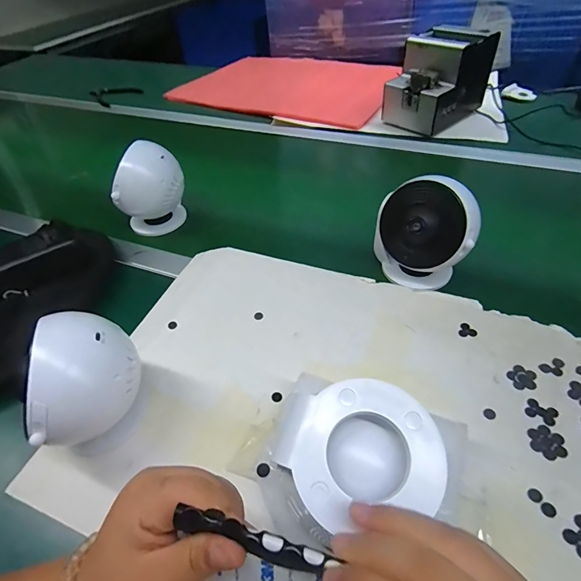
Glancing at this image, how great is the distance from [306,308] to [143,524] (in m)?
0.294

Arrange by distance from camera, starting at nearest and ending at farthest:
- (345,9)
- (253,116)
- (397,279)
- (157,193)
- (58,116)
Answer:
1. (397,279)
2. (157,193)
3. (253,116)
4. (345,9)
5. (58,116)

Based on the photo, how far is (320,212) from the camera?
1.312 metres

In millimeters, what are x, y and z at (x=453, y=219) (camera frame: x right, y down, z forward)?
(176, -76, 407)

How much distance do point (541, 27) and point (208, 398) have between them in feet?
3.653

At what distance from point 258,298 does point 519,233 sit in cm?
109.1

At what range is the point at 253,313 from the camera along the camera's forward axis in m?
0.446

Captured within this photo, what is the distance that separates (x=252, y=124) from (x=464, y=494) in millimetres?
796

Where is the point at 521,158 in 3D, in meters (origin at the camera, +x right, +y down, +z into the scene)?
(0.425, -0.243, 0.692)

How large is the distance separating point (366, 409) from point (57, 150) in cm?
192.7

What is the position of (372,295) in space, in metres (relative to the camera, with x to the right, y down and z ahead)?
(0.099, 0.006, 0.456)

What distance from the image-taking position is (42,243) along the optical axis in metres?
0.486

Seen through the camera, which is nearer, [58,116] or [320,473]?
[320,473]

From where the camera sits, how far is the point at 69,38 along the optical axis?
1599 millimetres

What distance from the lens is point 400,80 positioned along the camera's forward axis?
745mm

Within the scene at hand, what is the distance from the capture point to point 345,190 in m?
1.269

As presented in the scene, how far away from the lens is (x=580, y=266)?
1.057m

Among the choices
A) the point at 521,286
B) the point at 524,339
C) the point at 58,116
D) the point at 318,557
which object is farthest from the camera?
the point at 58,116

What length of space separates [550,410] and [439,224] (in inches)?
8.24

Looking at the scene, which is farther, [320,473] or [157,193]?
[157,193]

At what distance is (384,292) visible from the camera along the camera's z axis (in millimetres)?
455

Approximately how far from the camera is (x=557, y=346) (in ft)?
1.268

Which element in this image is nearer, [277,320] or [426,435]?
[426,435]
